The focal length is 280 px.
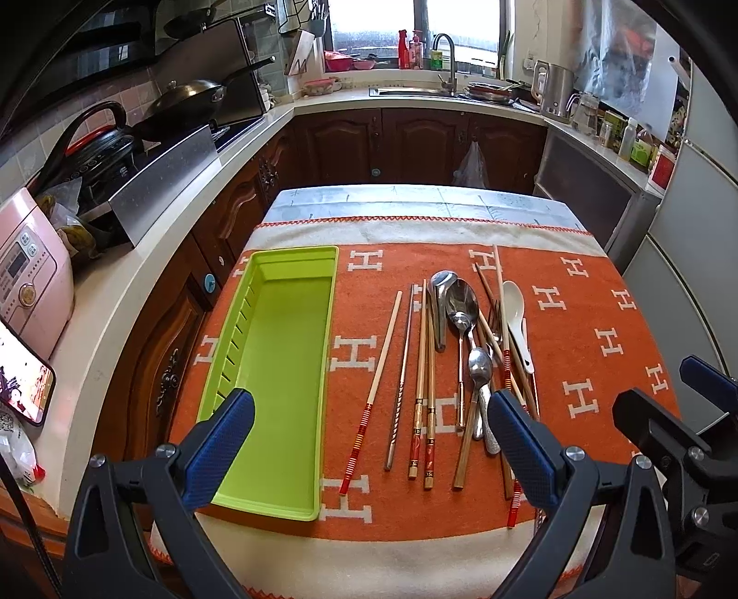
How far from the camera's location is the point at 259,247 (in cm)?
42.9

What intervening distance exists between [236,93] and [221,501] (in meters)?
1.17

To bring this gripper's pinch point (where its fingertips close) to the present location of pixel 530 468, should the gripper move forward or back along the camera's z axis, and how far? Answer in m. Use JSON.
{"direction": "back", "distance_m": 0.061}

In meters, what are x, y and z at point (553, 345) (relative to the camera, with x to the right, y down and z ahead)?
(0.227, 0.040, 0.291)

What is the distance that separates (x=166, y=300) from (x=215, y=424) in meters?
0.39

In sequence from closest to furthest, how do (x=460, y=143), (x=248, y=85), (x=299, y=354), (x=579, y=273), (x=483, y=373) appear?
1. (x=483, y=373)
2. (x=299, y=354)
3. (x=579, y=273)
4. (x=248, y=85)
5. (x=460, y=143)

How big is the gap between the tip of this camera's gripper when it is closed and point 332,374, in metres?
0.16

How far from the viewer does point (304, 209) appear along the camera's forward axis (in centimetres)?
50.4

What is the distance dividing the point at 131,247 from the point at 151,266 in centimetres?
7.5

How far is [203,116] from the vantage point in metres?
0.58

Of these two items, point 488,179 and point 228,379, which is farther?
point 488,179

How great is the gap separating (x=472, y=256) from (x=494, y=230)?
0.313ft

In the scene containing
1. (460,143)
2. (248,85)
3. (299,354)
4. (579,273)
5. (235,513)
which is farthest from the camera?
(460,143)

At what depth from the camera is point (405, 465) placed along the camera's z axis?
0.740 ft

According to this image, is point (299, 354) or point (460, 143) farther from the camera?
point (460, 143)

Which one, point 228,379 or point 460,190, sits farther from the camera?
point 460,190

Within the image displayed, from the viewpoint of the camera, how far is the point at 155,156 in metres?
0.33

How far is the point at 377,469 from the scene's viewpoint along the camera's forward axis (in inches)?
8.83

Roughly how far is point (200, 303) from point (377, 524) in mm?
462

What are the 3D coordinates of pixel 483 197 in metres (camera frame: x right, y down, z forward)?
(0.241, -0.240, 0.519)

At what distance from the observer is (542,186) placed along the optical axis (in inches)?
39.72

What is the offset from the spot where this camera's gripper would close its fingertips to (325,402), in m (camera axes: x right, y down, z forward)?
(-0.039, 0.050, 0.130)

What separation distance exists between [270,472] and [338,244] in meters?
0.33

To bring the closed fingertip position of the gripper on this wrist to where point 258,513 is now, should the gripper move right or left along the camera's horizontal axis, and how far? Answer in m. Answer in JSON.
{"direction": "left", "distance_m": 0.081}

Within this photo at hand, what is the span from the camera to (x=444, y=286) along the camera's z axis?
0.32 meters

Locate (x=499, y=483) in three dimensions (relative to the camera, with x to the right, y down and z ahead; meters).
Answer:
(0.120, 0.156, 0.205)

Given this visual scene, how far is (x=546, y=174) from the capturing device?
3.142ft
